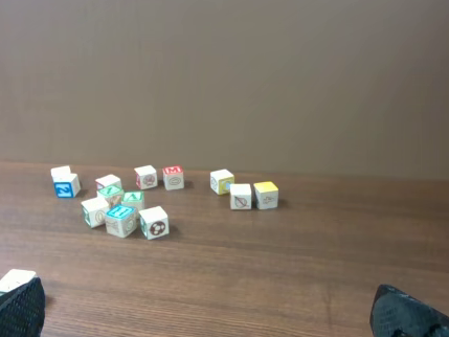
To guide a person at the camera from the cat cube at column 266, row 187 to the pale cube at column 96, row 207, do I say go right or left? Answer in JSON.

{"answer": "left"}

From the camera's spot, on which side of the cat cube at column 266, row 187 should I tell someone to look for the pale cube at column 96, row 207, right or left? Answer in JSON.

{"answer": "left"}

